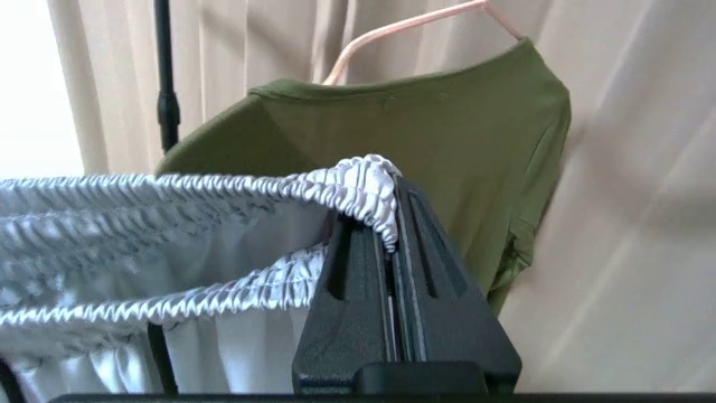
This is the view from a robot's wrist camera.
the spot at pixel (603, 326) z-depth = 50.8 cm.
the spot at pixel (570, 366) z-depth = 56.3 cm.
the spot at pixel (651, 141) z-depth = 39.9 cm.
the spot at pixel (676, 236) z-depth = 42.0 cm.
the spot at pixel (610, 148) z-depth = 42.3 cm.
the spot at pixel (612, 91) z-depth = 40.2 cm.
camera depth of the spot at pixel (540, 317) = 55.5 cm.
